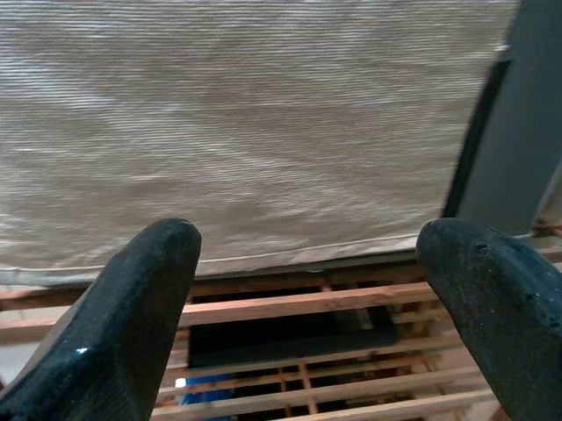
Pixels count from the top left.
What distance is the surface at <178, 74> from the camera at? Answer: The surface at <178, 74> sits 17.6 cm from the camera.
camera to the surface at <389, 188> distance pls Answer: The surface at <389, 188> is at a depth of 23.0 cm.
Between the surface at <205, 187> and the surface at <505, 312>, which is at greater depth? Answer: Of the surface at <205, 187> and the surface at <505, 312>, the one farther from the camera is the surface at <205, 187>.
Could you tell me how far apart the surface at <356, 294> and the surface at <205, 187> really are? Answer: The real-world distance between the surface at <356, 294> and the surface at <205, 187> is approximately 14.1 cm.
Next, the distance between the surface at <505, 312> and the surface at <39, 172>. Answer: In the real scene, the surface at <505, 312> and the surface at <39, 172> are separated by 22.3 cm, point to point.
